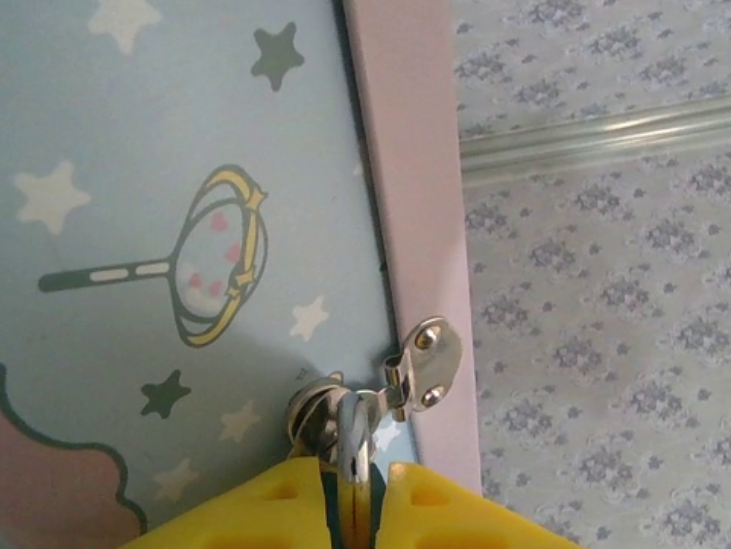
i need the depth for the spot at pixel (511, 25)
55.3 cm

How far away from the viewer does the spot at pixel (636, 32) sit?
58.8 cm

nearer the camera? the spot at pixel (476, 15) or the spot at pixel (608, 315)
The spot at pixel (476, 15)

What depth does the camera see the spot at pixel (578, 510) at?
58.7 cm

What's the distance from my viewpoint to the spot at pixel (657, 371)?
62.7 cm

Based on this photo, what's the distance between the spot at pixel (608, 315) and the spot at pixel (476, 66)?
30.0 cm

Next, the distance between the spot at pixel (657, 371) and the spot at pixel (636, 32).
34.1 cm

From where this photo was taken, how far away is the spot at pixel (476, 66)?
60.0 cm

